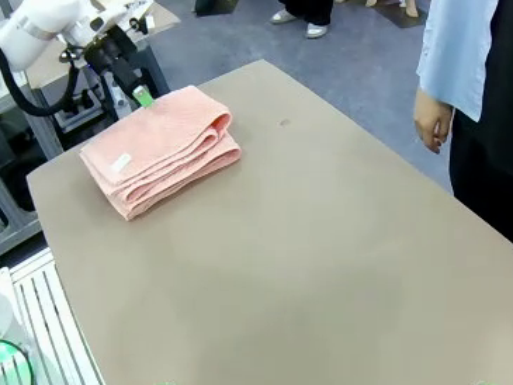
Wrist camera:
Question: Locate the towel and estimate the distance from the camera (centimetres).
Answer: (162, 151), 84.3 centimetres

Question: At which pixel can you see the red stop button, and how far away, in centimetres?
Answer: This photo doesn't show any red stop button.

